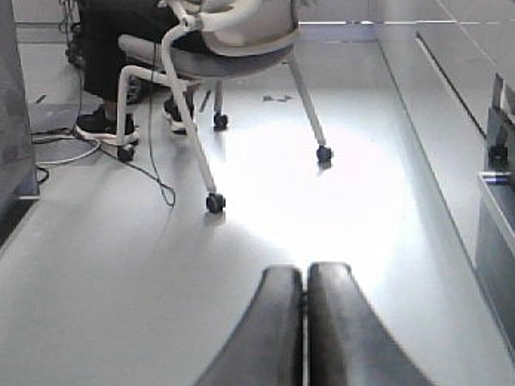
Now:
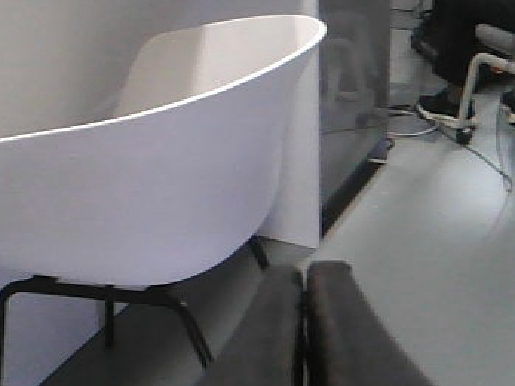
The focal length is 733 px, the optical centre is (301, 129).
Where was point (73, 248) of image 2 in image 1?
out of view
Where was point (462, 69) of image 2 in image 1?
[112, 83]
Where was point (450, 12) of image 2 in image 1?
[91, 25]
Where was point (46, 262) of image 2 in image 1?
out of view
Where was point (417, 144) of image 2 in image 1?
[75, 170]
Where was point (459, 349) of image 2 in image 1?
out of view
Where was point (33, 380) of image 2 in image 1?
out of view
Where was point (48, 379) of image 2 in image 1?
out of view
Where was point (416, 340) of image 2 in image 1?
out of view
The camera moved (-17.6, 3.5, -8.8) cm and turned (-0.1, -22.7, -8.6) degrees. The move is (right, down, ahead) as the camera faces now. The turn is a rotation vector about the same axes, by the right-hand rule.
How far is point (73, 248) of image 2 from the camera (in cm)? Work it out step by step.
In image 1: out of view, so can't triangulate
Estimated depth ≈ 96.0 cm
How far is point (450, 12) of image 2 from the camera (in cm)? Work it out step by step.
In image 1: (91, 25)
Lens distortion: small
Corrected for the turn = (91, 25) rotated by (0.1, 22.7, 8.6) degrees = (404, 19)
Shift in x = 404 − 450 = -46 px
Pixels from centre = 404 − 301 = 103 px
Depth = (focal length × move right − pixels from centre × move ahead) / shift = (733 × (-17.6) − 103 × (-8.8)) / (-46) = (-12900.8 − (-906.4)) / (-46) = -11994.4 / (-46) = 260.7 cm
